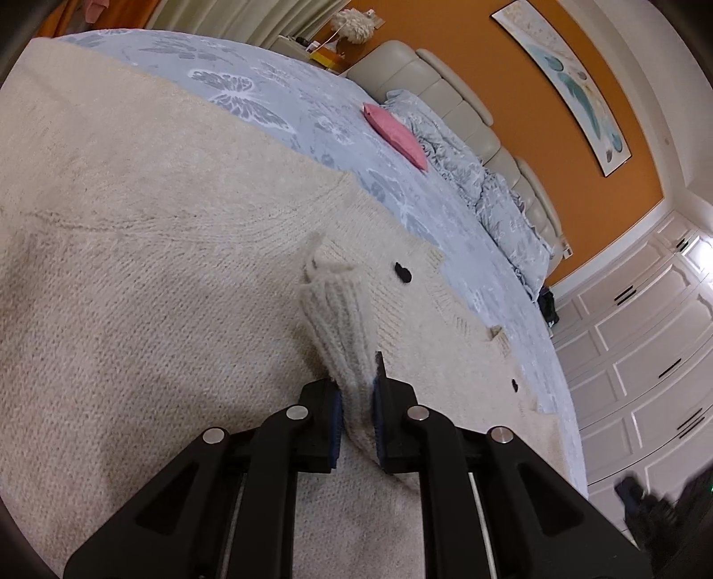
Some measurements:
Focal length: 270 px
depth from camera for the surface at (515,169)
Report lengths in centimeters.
Maybe 133.5cm.

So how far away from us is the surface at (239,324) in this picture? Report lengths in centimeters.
Looks like 10.5cm.

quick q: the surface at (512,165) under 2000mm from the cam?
yes

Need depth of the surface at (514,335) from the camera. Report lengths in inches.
That's 18.6in.

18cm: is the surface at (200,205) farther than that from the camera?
no

